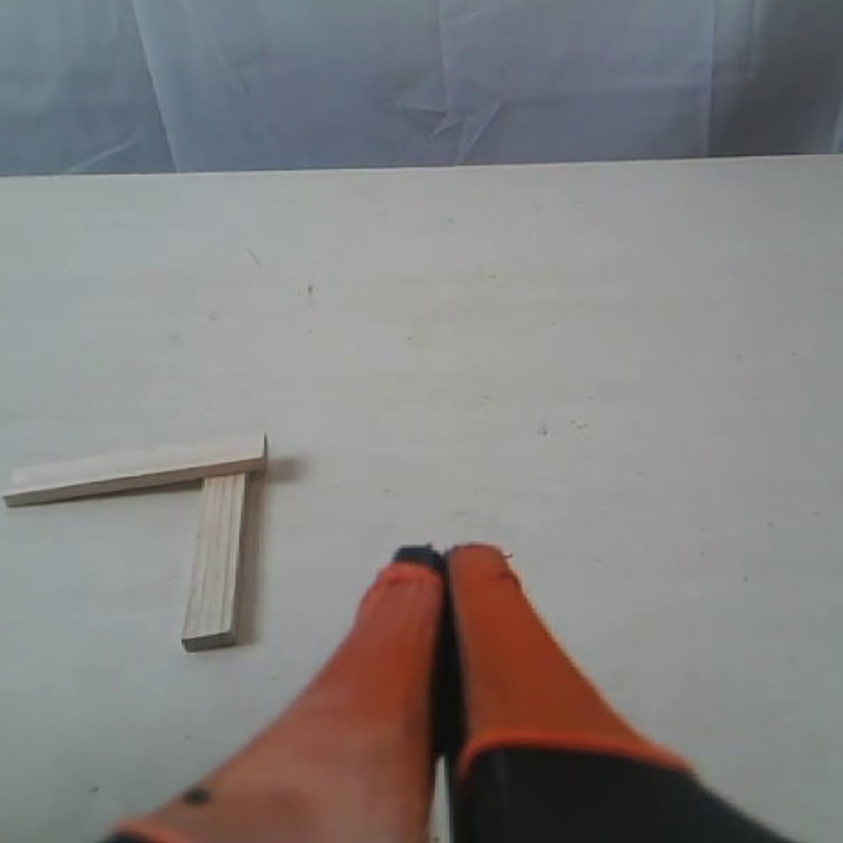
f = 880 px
fingertip plane to the wooden stick located at (x=133, y=470) ... 25.0 cm
